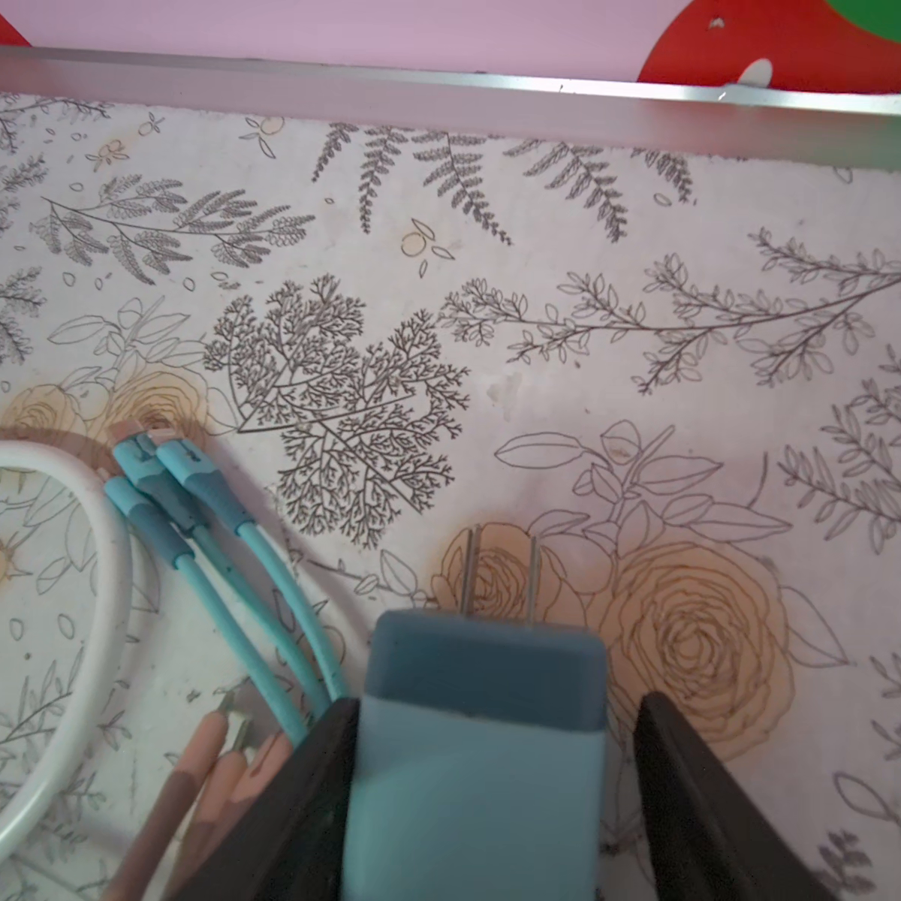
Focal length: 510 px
- A laser rangefinder at the camera fires one pulse that strikes both the plug at (484, 703) and the metal back rail at (568, 94). Does the reflection off the plug at (484, 703) come back earlier?
= yes
- If someone wrongly assumed the metal back rail at (568, 94) and the plug at (484, 703) were equally far from the camera, would they overestimate or underestimate how big the plug at (484, 703) is compared with the metal back rail at (568, 94)?
= overestimate
